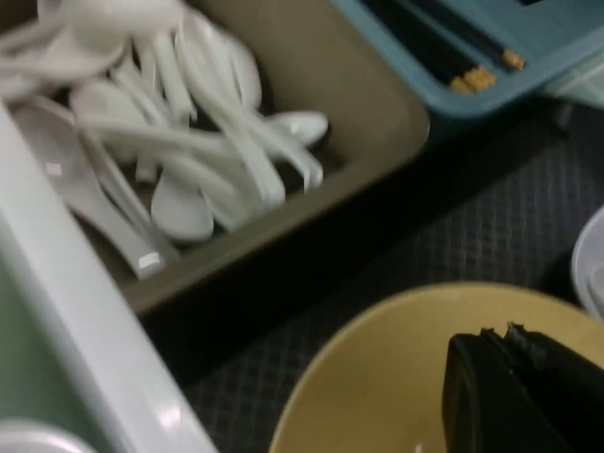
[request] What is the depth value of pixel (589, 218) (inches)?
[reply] About 17.5 in.
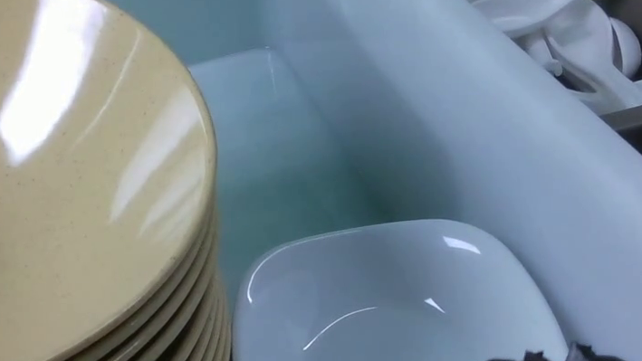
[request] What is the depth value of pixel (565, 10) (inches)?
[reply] About 23.8 in.
